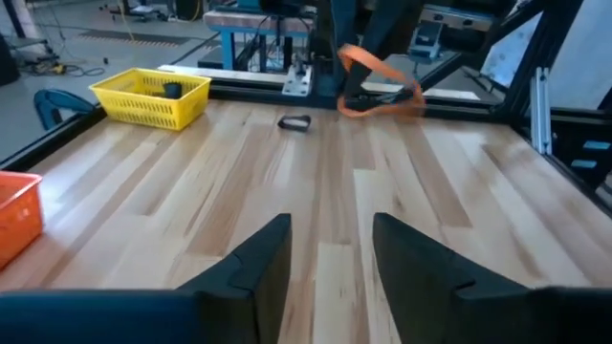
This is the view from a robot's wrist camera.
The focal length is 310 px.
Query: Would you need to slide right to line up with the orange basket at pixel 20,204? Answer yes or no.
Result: no
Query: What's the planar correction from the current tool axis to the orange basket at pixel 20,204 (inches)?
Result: 10.2 inches to the left, then 2.3 inches down
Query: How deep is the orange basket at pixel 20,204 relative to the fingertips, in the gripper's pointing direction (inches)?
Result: 5.6 inches
